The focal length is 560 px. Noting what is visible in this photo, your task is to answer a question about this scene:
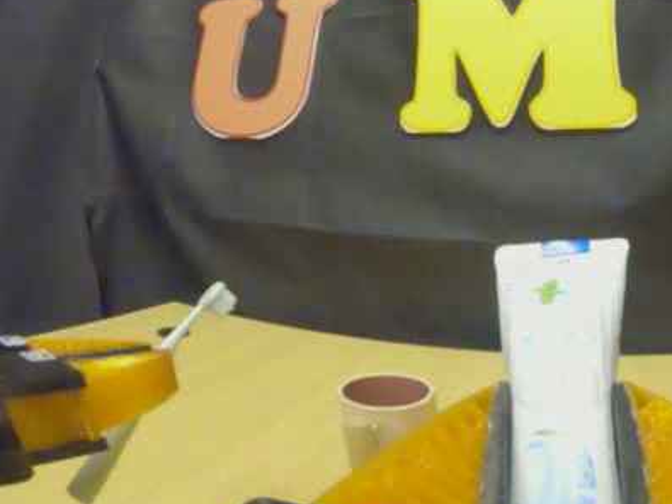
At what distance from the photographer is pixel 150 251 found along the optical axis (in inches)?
46.87

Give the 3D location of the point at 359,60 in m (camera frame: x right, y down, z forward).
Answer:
(0.025, -0.343, 0.835)

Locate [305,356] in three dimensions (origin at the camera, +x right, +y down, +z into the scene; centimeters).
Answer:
(-5.6, 17.7, 81.7)

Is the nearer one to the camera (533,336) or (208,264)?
(533,336)

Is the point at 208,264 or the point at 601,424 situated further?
the point at 208,264

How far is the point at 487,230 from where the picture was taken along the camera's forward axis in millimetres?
749

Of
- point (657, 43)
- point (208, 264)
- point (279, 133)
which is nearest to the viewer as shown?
point (657, 43)

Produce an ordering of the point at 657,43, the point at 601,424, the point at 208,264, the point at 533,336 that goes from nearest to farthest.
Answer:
the point at 601,424 < the point at 533,336 < the point at 657,43 < the point at 208,264

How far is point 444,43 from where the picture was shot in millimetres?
750

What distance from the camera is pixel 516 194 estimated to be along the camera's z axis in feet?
2.36

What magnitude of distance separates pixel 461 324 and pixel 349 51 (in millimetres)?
519

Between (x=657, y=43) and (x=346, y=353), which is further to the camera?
(x=346, y=353)

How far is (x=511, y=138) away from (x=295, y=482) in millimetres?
573

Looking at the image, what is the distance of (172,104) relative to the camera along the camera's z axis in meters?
1.08

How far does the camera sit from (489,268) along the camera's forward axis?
2.486 ft

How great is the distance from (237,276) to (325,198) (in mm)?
272

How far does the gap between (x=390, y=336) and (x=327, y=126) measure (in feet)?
1.28

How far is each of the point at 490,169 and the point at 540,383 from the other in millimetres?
651

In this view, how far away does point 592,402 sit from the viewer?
121 mm

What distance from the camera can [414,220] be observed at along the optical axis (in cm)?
80.6

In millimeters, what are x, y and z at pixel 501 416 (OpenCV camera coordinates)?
(37, 48, 128)

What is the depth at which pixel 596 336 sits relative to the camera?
0.426 feet

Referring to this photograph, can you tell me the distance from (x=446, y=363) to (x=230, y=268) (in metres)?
0.47
